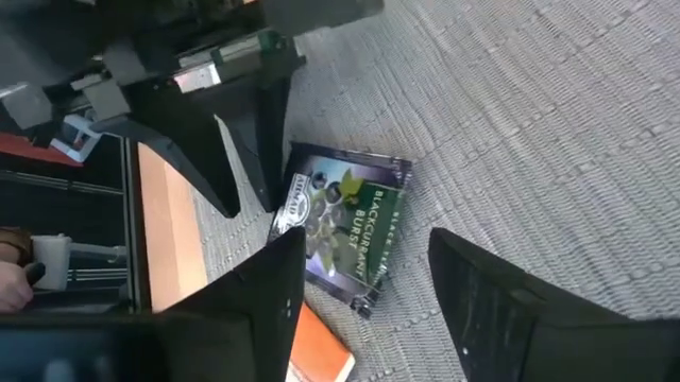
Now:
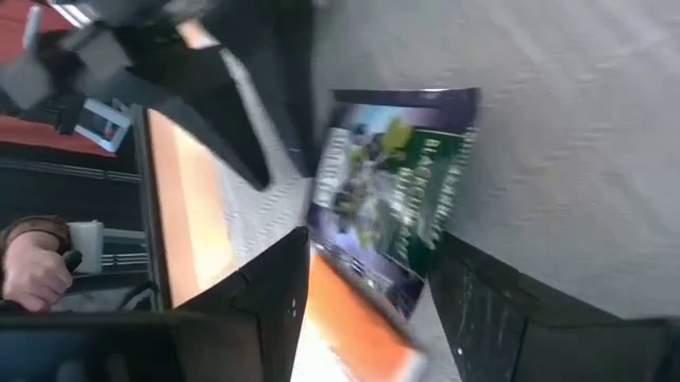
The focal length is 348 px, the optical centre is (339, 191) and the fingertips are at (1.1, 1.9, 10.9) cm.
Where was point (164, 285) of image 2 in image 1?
[144, 301]
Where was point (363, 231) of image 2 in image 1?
[326, 256]
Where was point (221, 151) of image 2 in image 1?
[199, 185]
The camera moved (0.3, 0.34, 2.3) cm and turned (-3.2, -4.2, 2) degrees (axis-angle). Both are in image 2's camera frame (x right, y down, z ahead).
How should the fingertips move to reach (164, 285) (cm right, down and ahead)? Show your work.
Same point in image 1: (144, 301)
Lens distortion: small
Without the rotation = (144, 301) rotated by (3.2, 4.2, -2) degrees = (182, 282)
Parallax in x = 182 - 164 = 18 px
Pixels from centre = 182 - 339 = -157 px
Depth = (focal length * move right - pixels from centre * move ahead) / parallax = (348 * 0.3 - (-157) * 2.3) / 18 = (104.4 - (-361.1)) / 18 = 465.5 / 18 = 25.9 cm
Right of the camera ≈ -13.3 cm
Down from the camera ≈ 7.1 cm
From the fingertips = (right, down, depth) - fingertips = (-13.3, 7.1, 25.9) - (1.1, 1.9, 10.9) = (-14.4, 5.2, 15.0) cm
Would the fingertips close on that exact spot? no
